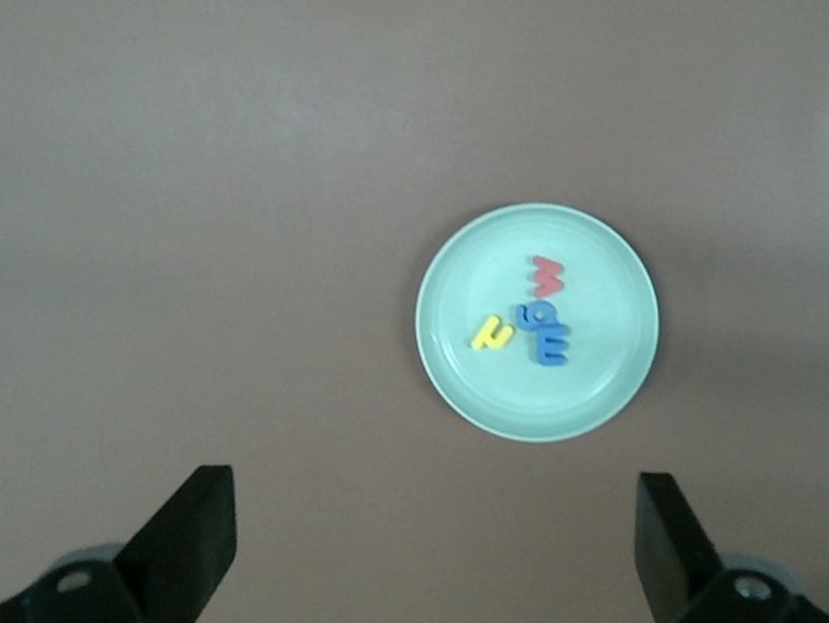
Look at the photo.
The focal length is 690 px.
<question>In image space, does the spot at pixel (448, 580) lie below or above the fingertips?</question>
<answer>Below.</answer>
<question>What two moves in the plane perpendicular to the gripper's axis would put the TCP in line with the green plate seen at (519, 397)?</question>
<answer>Right: 4.4 centimeters; down: 10.5 centimeters.</answer>
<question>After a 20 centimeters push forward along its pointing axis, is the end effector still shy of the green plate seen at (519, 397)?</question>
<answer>Yes.</answer>
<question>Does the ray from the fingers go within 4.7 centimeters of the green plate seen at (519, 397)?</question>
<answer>No.</answer>
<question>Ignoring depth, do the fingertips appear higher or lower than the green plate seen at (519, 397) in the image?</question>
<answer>Lower.</answer>
